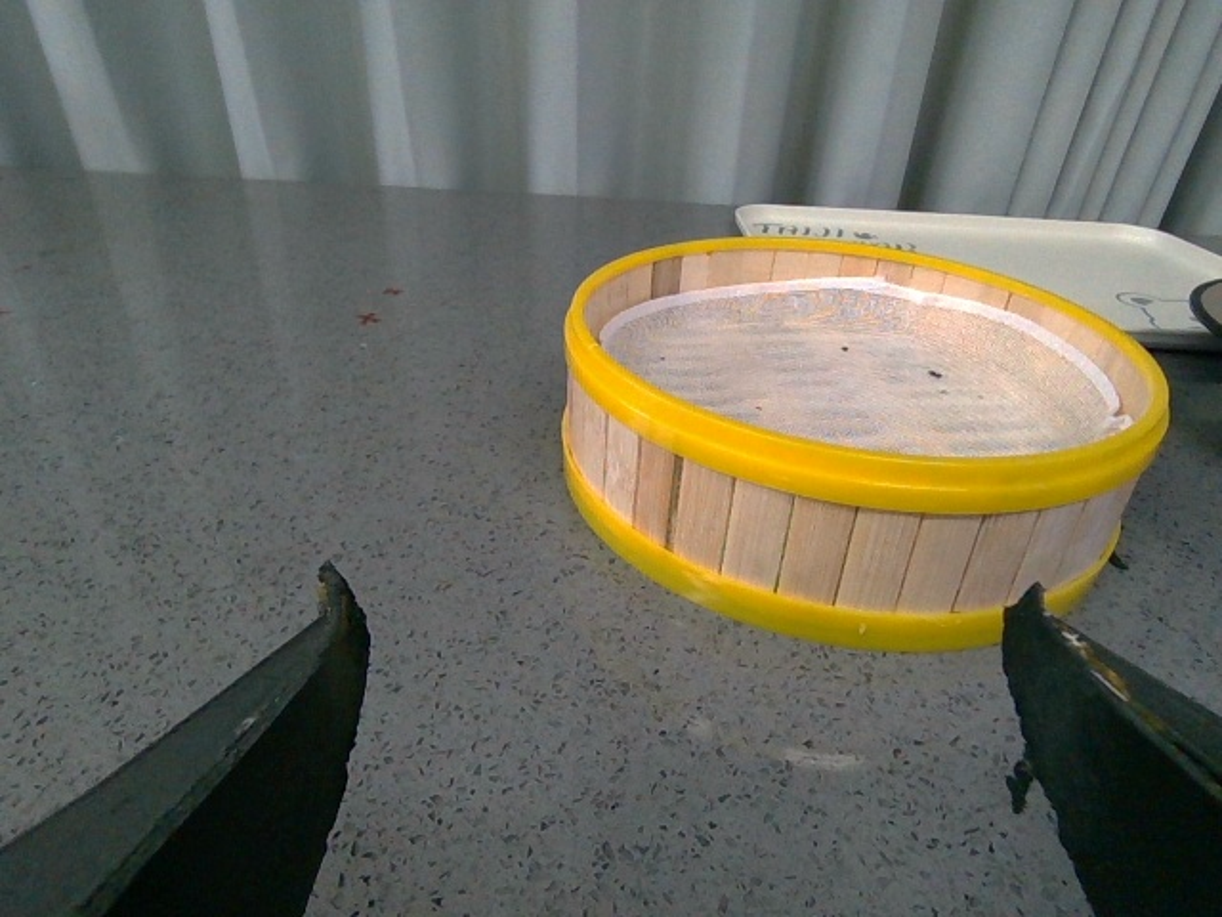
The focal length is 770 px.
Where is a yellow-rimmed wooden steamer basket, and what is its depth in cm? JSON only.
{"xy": [804, 535], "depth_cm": 21.7}
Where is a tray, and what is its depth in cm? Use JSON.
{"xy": [1135, 276], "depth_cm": 59.4}
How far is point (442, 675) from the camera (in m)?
0.218
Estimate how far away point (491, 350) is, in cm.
41.2
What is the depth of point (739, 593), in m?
0.235
